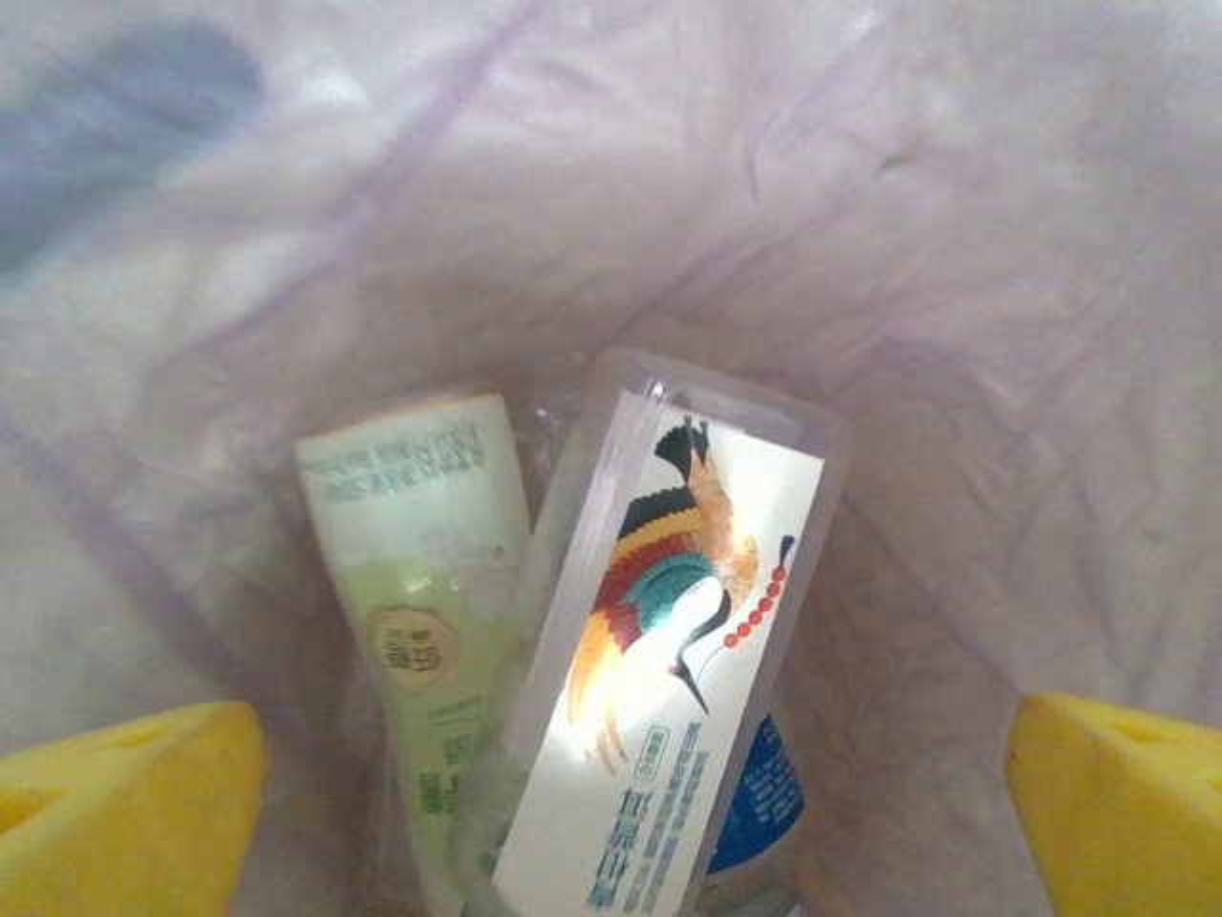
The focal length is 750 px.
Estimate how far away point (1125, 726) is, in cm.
7.9
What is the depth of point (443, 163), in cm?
16.9
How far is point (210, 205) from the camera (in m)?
0.157
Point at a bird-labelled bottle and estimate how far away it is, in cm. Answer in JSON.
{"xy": [697, 478], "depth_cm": 15.3}
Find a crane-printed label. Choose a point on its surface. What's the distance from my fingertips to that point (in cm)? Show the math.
Where the fingertips would meet: pixel (630, 741), depth: about 9.3 cm
Crane-printed label: pixel (608, 830), depth: about 16.1 cm
Forward = object depth - fingertip depth = 16.1 - 9.3 = 6.8 cm
Right of the fingertips: about -0.4 cm
Down from the fingertips: about 4.5 cm
Straight-line distance = sqrt(forward^2 + right^2 + down^2) = sqrt(6.8^2 + (-0.4)^2 + 4.5^2) = 8.2 cm
